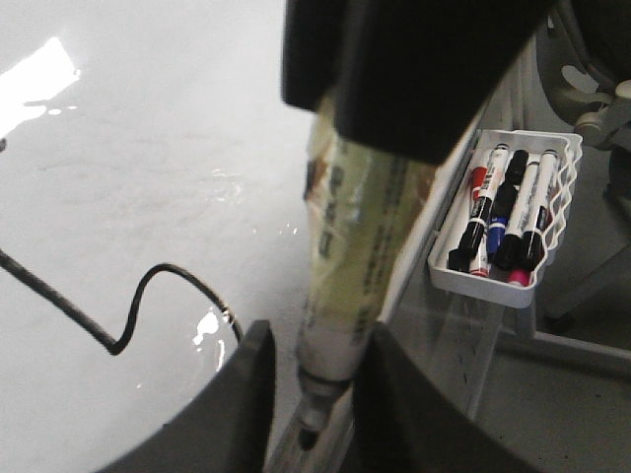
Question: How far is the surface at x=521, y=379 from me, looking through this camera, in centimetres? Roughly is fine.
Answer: Its depth is about 113 cm.

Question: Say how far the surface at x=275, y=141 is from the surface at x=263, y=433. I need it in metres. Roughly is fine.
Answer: approx 0.14 m

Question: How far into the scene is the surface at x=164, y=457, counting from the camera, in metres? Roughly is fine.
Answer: Roughly 0.06 m from the viewpoint.

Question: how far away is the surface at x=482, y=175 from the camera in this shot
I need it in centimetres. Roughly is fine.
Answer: Approximately 49 cm.

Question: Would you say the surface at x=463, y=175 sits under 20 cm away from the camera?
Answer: No.

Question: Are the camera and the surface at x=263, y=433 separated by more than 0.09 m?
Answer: Yes.

